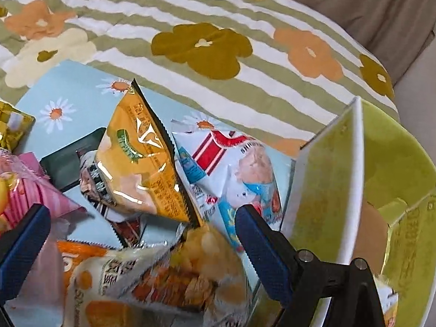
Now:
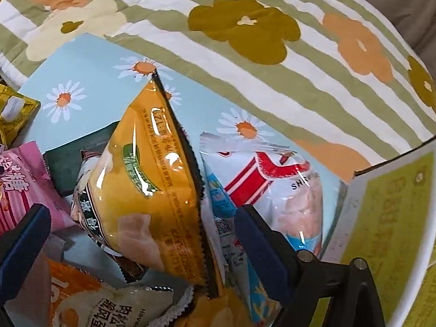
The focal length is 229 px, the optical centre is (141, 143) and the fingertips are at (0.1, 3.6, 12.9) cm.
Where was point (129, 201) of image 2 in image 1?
[125, 166]
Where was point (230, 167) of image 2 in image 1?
[193, 141]
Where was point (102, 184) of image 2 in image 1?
[105, 156]
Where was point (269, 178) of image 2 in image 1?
[223, 147]
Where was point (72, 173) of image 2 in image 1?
[70, 170]
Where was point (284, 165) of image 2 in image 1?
[233, 137]
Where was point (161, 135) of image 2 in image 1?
[142, 122]
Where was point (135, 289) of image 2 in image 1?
[135, 250]
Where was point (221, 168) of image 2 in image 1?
[187, 142]
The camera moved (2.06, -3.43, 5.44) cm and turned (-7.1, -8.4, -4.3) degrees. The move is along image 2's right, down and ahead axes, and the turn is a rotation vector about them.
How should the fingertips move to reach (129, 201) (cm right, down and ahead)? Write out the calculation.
Match in image 1: (125, 166)
Lens distortion: small
Corrected for the turn = (125, 166) rotated by (7.1, 8.4, 4.3) degrees = (158, 138)
Parallax in y = 138 − 201 = -63 px
Pixels from centre = 138 − 143 = -5 px
Depth = (focal length × move down − pixels from centre × move ahead) ÷ parallax = (229 × (-3.43) − (-5) × 5.44) ÷ (-63) = (-785.47 − (-27.2)) ÷ (-63) = -758.27 ÷ (-63) = 12.0 cm
Right of the camera ≈ -0.6 cm
Down from the camera ≈ 3.2 cm
Offset = (right, down, depth) − fingertips = (-0.6, 3.2, 12.0) − (0.1, 3.6, 12.9) = (-0.7, -0.4, -0.9) cm
Would the fingertips close on that exact spot? yes
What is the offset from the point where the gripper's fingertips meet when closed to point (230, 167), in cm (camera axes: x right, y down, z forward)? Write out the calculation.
Match in image 1: (193, 141)
Lens distortion: small
Corrected for the turn = (193, 141) rotated by (7.1, 8.4, 4.3) degrees = (231, 117)
Parallax in y = 117 − 167 = -50 px
Pixels from centre = 117 − 143 = -26 px
Depth = (focal length × move down − pixels from centre × move ahead) ÷ parallax = (229 × (-3.43) − (-26) × 5.44) ÷ (-50) = (-785.47 − (-141.44)) ÷ (-50) = -644.03 ÷ (-50) = 12.9 cm
Right of the camera ≈ 5.3 cm
Down from the camera ≈ 1.4 cm
Offset = (right, down, depth) − fingertips = (5.3, 1.4, 12.9) − (0.1, 3.6, 12.9) = (5.2, -2.2, 0.0) cm
Would the fingertips close on that exact spot? no
